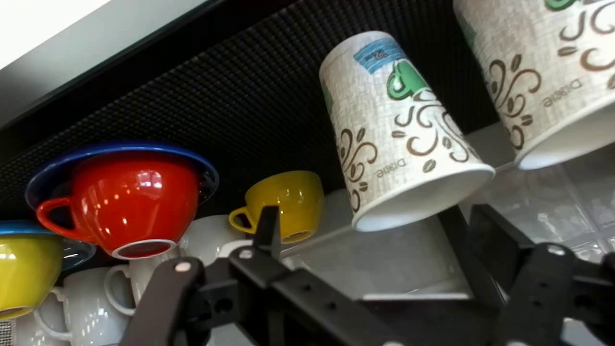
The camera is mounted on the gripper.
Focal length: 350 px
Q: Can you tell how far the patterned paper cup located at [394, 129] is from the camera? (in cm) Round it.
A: about 19 cm
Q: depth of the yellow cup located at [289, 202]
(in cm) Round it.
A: about 38 cm
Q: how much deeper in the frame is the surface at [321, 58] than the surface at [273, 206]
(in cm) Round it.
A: about 9 cm
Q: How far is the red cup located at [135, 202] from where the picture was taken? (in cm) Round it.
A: about 25 cm
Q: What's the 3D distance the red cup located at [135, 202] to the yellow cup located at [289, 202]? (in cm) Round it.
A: about 17 cm
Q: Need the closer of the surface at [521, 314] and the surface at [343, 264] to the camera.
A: the surface at [521, 314]
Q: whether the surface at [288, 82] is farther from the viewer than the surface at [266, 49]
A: yes
